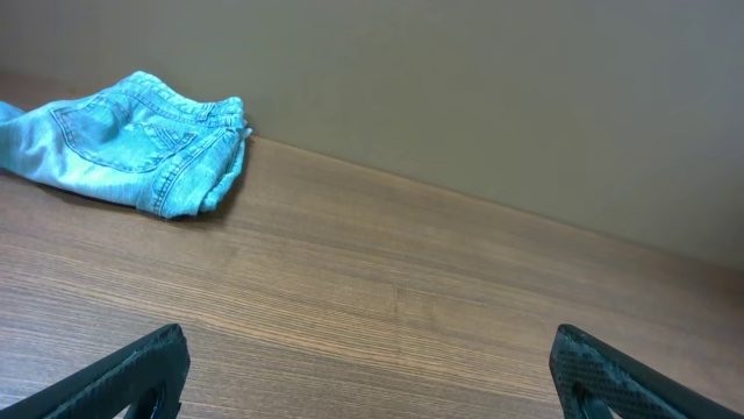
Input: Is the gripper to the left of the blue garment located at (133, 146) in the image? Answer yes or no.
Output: No.
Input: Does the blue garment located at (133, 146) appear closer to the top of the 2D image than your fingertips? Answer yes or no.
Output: Yes.
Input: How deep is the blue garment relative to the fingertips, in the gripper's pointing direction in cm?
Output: Approximately 33.9 cm.
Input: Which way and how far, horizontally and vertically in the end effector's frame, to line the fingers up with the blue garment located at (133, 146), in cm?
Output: Left: 27.0 cm and down: 4.8 cm.
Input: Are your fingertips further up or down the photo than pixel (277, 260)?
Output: Down.
